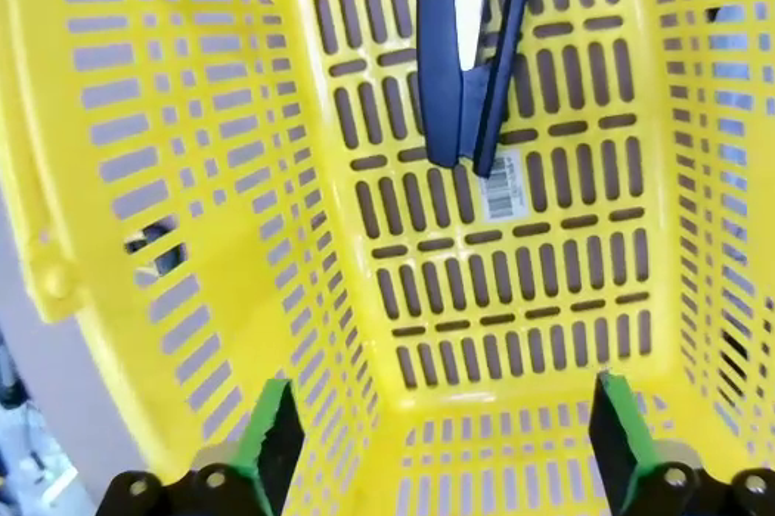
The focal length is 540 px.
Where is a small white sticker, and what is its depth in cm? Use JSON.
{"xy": [504, 190], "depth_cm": 29.2}
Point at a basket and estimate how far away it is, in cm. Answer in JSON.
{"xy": [225, 195], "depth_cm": 20.1}
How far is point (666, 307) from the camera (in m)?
0.306
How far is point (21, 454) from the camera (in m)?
0.606
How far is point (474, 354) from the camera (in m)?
0.327
